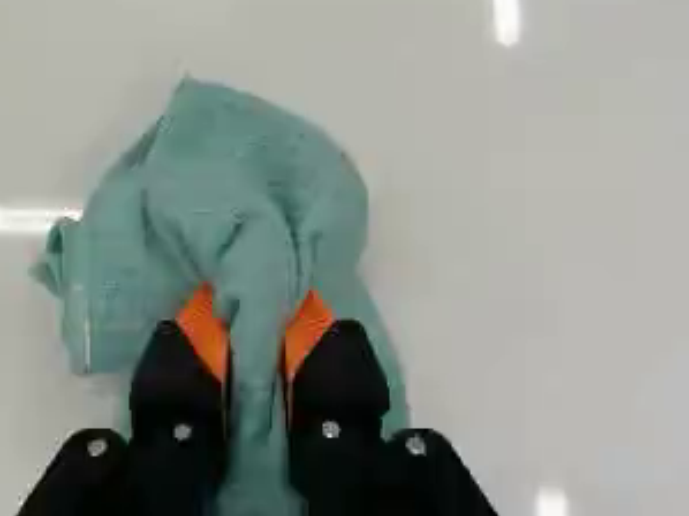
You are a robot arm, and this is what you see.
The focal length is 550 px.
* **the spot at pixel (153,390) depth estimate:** 12.1 cm
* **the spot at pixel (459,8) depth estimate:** 30.2 cm
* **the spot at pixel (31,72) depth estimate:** 25.4 cm
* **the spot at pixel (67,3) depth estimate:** 26.3 cm
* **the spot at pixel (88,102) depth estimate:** 25.8 cm
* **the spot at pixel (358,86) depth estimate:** 28.5 cm
